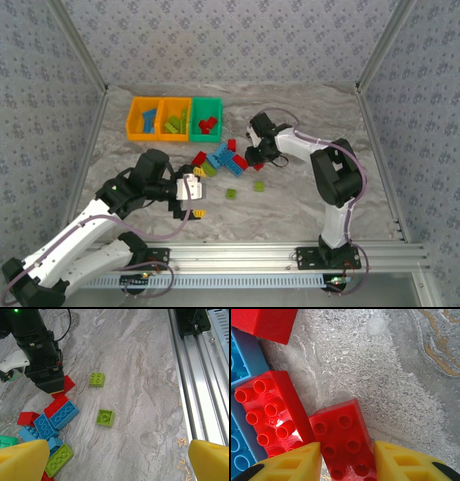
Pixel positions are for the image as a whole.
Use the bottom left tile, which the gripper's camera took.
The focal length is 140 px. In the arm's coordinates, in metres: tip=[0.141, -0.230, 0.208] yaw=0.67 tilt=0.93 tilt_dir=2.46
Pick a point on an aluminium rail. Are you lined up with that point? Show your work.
Aluminium rail: pixel (200, 380)
Spot straight below the gripper: (147, 457)
Offset right in the picture ~ 0.124 m
Offset up in the picture ~ 0.149 m
Picture right, in the arm's axes = (cos(yaw), sin(yaw)) = (cos(0.67), sin(0.67)) = (0.784, 0.621)
Picture up, in the arm's axes = (-sin(yaw), cos(yaw)) = (-0.621, 0.784)
Move = offset right * picture right + offset up * picture up = 0.124 * (0.784, 0.621) + 0.149 * (-0.621, 0.784) = (0.005, 0.194) m
Goal = tip + move = (0.141, -0.230) + (0.005, 0.194) = (0.146, -0.036) m
Distance to move = sqrt(0.005**2 + 0.194**2) = 0.194 m
Lined up (within 0.02 m)? 0.194 >= 0.02, so no
